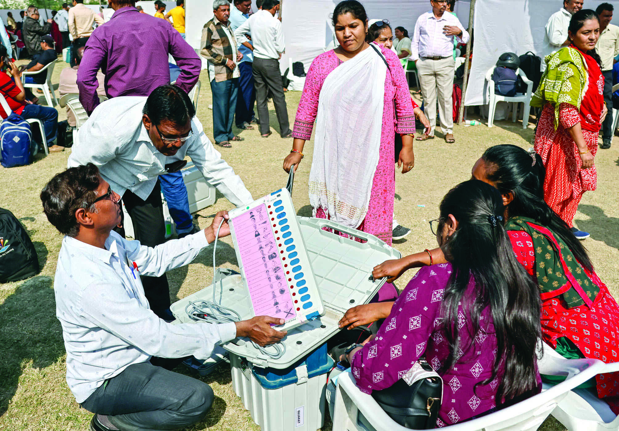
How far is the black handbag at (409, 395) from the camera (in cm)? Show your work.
Endpoints: (387, 414), (441, 377)
Physical size ≈ 20.8 cm
Size in the image = √((441 - 387)² + (414 - 377)²) = 65 px
Focal length ≈ 480 px
Distance from the camera = focal length × physical size / size in the image = 480 × 20.8 / 65 = 153.6 cm
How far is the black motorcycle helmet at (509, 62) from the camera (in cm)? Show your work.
Endpoints: (496, 62), (520, 62)
Physical size ≈ 35.8 cm
Size in the image = 520 - 496 = 24 px
Distance from the camera = focal length × physical size / size in the image = 480 × 35.8 / 24 = 716.0 cm
